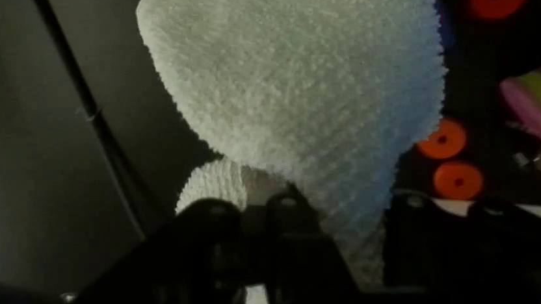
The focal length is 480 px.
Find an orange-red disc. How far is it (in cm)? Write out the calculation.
Position in the image: (458, 178)
Opposite edges: (433, 180), (483, 180)
Span in the image = 483 - 433 = 50 px
Actual span ≈ 3.9 cm
Depth = focal length × actual span / span in the image = 480 × 3.9 / 50 = 37.4 cm
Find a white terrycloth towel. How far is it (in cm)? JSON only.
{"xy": [340, 78], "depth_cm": 13.2}
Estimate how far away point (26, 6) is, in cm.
40.5
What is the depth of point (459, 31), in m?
0.351
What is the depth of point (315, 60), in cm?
13.6
